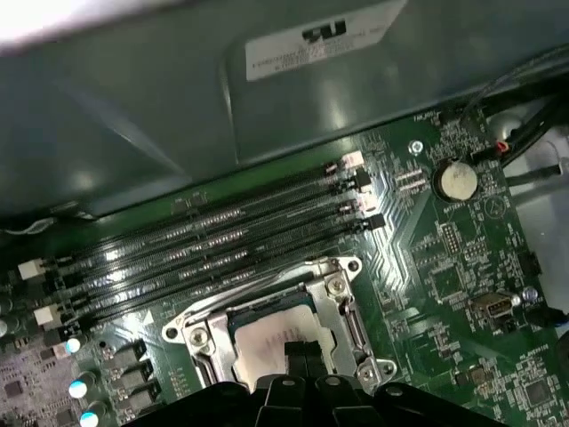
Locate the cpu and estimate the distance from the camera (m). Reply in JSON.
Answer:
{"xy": [257, 342], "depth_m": 0.165}

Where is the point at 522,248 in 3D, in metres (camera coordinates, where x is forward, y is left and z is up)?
(0.189, -0.130, -0.017)

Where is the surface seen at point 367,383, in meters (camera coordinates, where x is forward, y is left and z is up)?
(0.172, -0.042, -0.082)

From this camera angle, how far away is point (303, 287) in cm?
17.0

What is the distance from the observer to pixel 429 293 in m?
0.183

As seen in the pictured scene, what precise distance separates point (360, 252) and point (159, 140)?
11.8cm

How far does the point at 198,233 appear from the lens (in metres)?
0.169

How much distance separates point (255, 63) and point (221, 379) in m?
0.149

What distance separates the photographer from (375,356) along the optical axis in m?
0.179

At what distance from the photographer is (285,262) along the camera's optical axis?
173mm

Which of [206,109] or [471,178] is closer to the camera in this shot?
[206,109]

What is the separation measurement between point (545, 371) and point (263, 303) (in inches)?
6.24

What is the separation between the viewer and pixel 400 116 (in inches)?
7.12

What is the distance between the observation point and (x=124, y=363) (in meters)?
0.160

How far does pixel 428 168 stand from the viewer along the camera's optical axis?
184mm

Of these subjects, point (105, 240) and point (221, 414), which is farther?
point (105, 240)

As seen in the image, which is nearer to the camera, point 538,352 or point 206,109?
point 206,109

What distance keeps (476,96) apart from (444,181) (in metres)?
0.042
